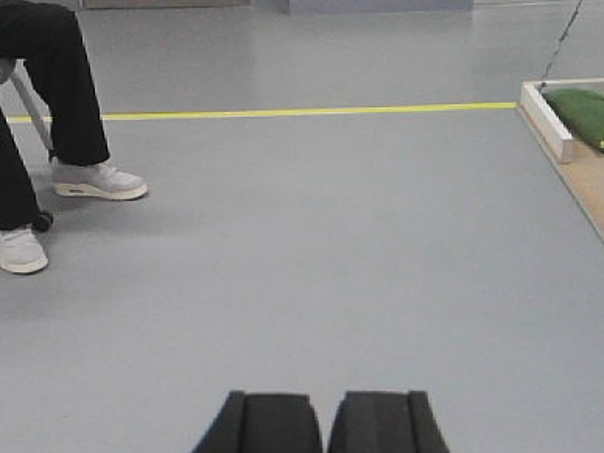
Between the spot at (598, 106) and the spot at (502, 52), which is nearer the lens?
The spot at (598, 106)
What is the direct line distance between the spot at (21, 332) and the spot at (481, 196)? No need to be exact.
4 ft
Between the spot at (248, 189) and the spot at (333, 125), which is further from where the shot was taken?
The spot at (333, 125)
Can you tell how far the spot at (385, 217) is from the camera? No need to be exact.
7 ft
